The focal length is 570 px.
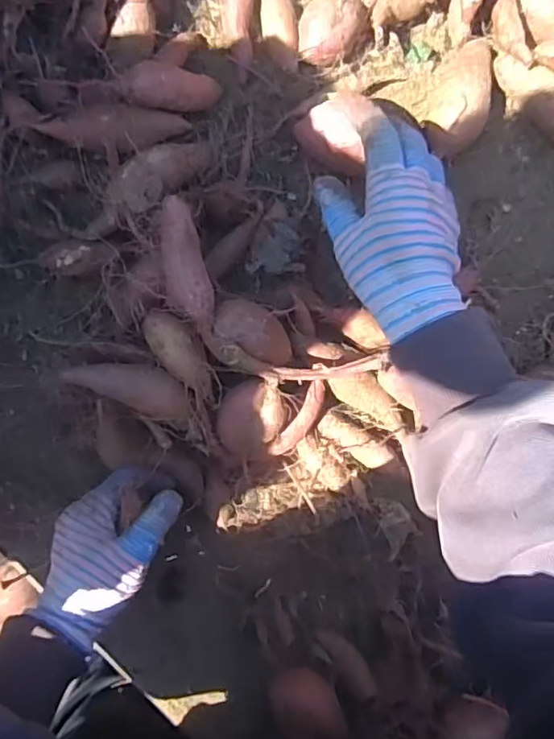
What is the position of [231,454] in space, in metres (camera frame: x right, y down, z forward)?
(-0.036, 0.067, 0.450)

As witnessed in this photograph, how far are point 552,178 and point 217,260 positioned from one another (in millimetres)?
317

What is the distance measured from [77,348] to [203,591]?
233 mm

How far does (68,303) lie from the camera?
456 millimetres

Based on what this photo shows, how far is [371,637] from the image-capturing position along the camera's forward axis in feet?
1.635

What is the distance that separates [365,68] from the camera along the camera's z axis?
1.554 feet

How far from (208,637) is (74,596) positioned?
149 mm

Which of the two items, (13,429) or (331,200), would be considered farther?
(13,429)

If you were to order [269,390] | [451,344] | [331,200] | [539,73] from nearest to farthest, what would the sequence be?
[451,344] < [331,200] < [269,390] < [539,73]

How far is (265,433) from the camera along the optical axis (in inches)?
16.83

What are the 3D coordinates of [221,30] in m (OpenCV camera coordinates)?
(-0.045, -0.272, 0.456)

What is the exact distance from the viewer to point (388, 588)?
49.7 cm

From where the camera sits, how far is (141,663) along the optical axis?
480mm

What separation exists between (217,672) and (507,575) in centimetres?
30.0

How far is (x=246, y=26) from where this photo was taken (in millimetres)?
445

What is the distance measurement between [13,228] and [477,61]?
389mm

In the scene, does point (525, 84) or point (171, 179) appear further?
point (525, 84)

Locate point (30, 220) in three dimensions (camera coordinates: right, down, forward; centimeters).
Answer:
(-18.7, -11.3, 43.1)

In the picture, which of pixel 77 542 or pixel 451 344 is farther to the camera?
pixel 77 542

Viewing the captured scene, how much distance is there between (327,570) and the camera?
502 millimetres

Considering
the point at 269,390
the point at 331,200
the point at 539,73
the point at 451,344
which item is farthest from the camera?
the point at 539,73

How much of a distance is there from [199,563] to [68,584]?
0.121m

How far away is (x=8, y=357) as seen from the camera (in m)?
0.447
